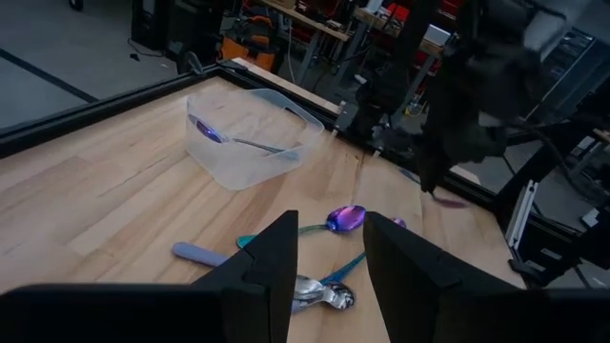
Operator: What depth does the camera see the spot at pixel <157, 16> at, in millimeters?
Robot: 2428 millimeters
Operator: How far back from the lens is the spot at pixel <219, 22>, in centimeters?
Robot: 263.7 centimeters
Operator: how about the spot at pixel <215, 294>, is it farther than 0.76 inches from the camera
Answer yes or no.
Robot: yes
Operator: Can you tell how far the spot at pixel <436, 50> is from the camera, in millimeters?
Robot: 2177 millimeters
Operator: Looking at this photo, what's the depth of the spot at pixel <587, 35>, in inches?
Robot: 163.6 inches
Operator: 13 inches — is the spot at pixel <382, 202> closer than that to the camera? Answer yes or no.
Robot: no
